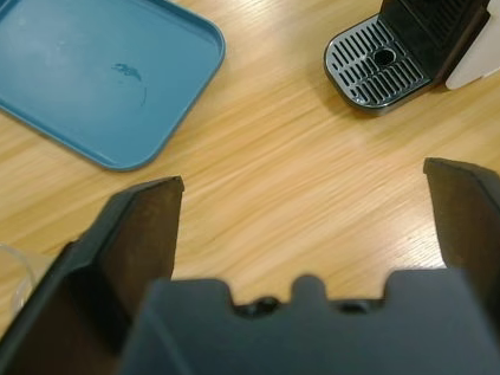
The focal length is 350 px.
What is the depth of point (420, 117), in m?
0.328
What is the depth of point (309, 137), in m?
0.321
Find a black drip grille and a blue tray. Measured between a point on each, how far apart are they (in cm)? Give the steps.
Black drip grille: at (368, 63), depth ≈ 31.7 cm
Blue tray: at (95, 60), depth ≈ 33.5 cm
Offset across the image ≈ 25.8 cm
Depth offset = 33.5 − 31.7 = 1.8 cm
Total distance = √(offset across the image² + depth offset²) = √(25.8² + 1.8²) = 25.9 cm
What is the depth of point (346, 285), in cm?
29.0
